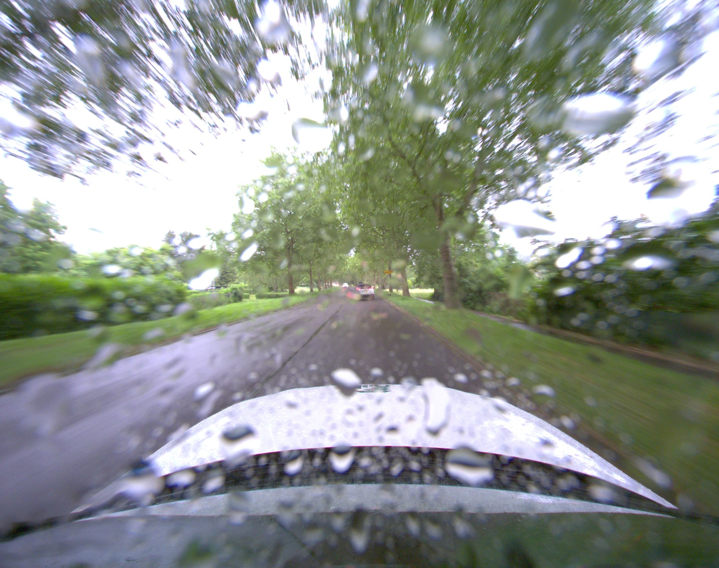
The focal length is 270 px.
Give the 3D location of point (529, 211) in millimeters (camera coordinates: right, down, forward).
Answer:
(6301, -2667, 10302)

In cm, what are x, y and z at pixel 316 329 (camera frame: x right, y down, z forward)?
(-165, 160, 919)

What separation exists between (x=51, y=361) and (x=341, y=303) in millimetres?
16490

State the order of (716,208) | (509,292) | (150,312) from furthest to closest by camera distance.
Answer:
(509,292)
(150,312)
(716,208)

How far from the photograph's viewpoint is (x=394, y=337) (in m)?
7.68

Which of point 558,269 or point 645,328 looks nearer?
point 645,328

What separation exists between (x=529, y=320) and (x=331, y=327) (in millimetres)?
13894

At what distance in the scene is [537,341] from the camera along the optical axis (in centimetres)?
606

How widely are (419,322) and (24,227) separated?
53.6 m

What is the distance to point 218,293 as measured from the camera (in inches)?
1461

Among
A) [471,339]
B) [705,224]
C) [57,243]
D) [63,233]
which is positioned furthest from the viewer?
[57,243]

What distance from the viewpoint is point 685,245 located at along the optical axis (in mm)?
10399

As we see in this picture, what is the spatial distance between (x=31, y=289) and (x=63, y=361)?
399 inches

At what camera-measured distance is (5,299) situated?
397 inches

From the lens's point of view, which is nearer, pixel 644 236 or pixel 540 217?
pixel 540 217

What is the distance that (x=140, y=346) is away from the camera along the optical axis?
21.8 ft

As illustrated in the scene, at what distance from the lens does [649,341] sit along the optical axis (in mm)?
10169

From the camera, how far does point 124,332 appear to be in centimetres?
816

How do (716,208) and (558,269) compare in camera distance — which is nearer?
(716,208)

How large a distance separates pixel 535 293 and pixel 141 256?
3102cm

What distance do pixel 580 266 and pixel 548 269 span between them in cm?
138

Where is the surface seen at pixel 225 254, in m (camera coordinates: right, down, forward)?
(-15.56, -3.08, 30.03)

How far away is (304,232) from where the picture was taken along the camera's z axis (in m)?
36.3
